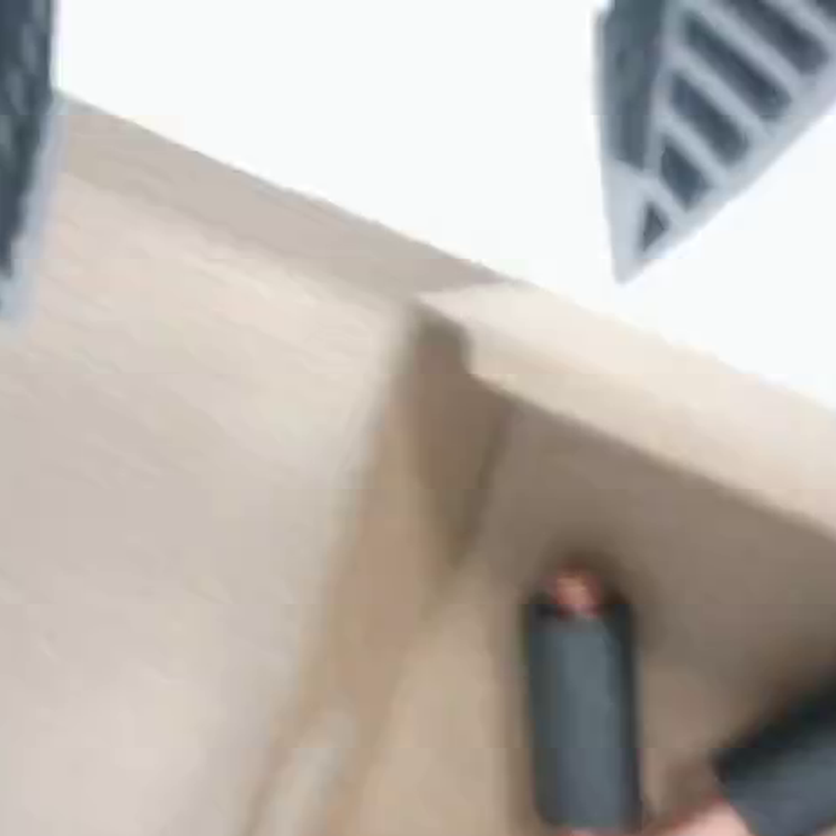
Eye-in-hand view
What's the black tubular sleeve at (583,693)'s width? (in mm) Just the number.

27

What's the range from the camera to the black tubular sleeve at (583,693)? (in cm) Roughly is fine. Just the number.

21

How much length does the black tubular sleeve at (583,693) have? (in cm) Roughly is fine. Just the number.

5

